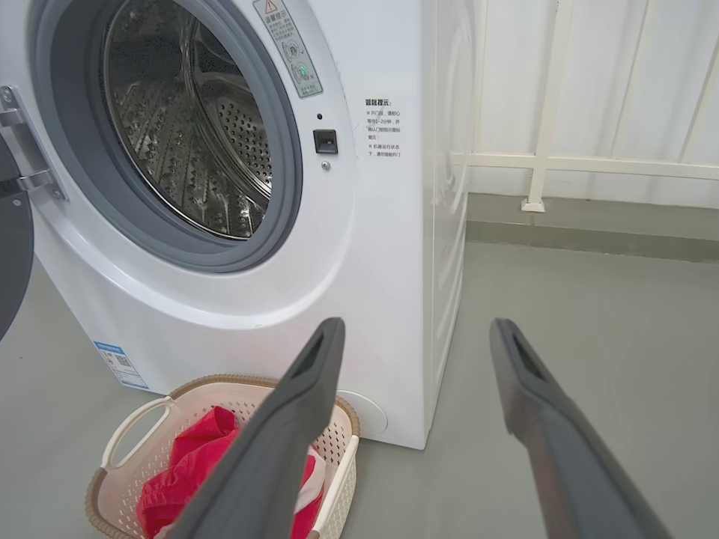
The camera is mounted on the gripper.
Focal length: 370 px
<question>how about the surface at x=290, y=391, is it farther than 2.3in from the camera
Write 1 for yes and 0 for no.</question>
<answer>1</answer>
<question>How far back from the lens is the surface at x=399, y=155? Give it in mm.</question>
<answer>Around 336mm.</answer>
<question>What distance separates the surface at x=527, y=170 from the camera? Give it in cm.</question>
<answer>The depth is 123.3cm.</answer>
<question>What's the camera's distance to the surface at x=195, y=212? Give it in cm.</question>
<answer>77.2cm.</answer>
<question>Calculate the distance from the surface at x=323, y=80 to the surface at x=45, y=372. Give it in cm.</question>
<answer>My estimate is 93.5cm.</answer>
